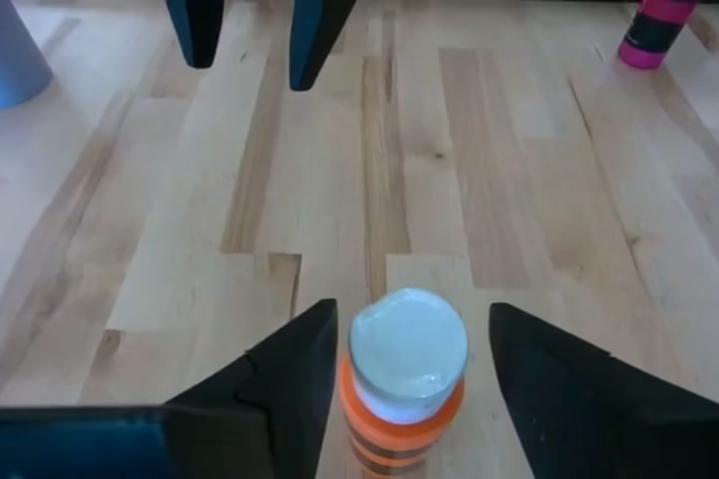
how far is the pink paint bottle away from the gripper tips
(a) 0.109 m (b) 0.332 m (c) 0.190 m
(b) 0.332 m
